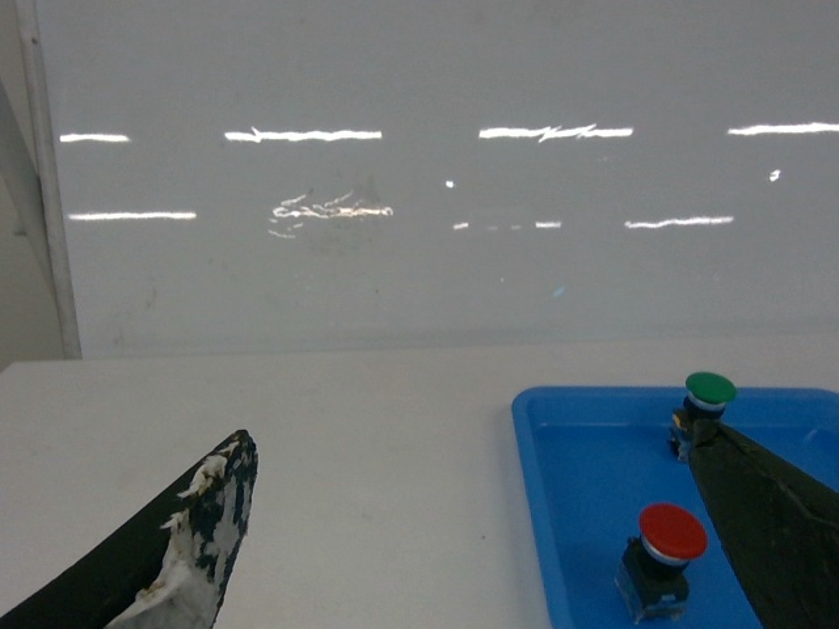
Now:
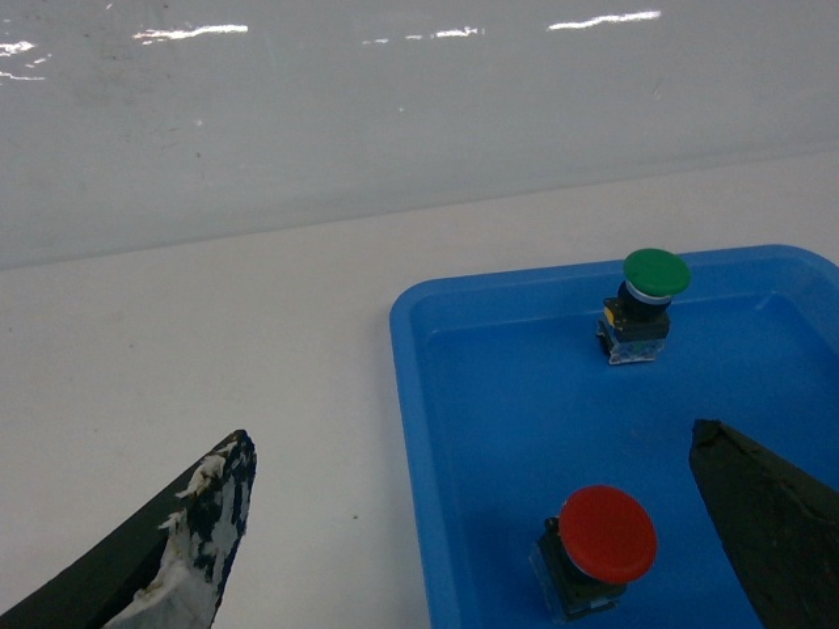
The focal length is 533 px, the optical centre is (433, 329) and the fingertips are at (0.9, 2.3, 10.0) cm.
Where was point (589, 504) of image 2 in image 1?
[660, 514]
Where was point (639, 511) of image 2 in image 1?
[695, 522]
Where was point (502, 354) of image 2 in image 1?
[595, 445]
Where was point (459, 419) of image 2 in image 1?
[563, 484]
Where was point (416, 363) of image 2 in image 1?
[533, 437]
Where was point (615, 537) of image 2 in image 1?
[678, 535]
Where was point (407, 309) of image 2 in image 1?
[524, 403]
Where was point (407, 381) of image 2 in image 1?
[527, 447]
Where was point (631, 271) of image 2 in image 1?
[691, 384]
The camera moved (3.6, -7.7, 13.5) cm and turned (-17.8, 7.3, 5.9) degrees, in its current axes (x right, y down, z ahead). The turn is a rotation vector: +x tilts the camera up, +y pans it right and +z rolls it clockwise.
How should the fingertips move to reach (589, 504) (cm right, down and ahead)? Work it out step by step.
In image 1: (660, 514)
Lens distortion: small
Without the rotation = (660, 514) rotated by (17.8, -7.3, -5.9) degrees = (582, 319)
Shift in y = 319 − 504 = -185 px
Pixels from centre = 319 − 329 = -10 px
Depth = (focal length × move down − pixels from centre × move ahead) / shift = (533 × (-7.7) − (-10) × 13.5) / (-185) = (-4104.1 − (-135)) / (-185) = -3969.1 / (-185) = 21.5 cm
Right of the camera = (x − centre x) × depth / focal length = (589 − 433) × 21.5 / 533 = 6.3 cm
Down from the camera = (y − centre y) × depth / focal length = (504 − 329) × 21.5 / 533 = 7.1 cm
Offset = (right, down, depth) − fingertips = (6.3, 7.1, 21.5) − (0.9, 2.3, 10.0) = (5.4, 4.8, 11.5) cm
Between the fingers? no
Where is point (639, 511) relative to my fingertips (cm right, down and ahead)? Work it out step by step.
In image 1: (695, 522)
Lens distortion: small
Without the rotation = (695, 522) rotated by (17.8, -7.3, -5.9) degrees = (612, 322)
Shift in y = 322 − 511 = -189 px
Pixels from centre = 322 − 329 = -7 px
Depth = (focal length × move down − pixels from centre × move ahead) / shift = (533 × (-7.7) − (-7) × 13.5) / (-189) = (-4104.1 − (-94.5)) / (-189) = -4009.6 / (-189) = 21.2 cm
Right of the camera = (x − centre x) × depth / focal length = (639 − 433) × 21.2 / 533 = 8.2 cm
Down from the camera = (y − centre y) × depth / focal length = (511 − 329) × 21.2 / 533 = 7.2 cm
Offset = (right, down, depth) − fingertips = (8.2, 7.2, 21.2) − (0.9, 2.3, 10.0) = (7.3, 4.9, 11.2) cm
Between the fingers? no
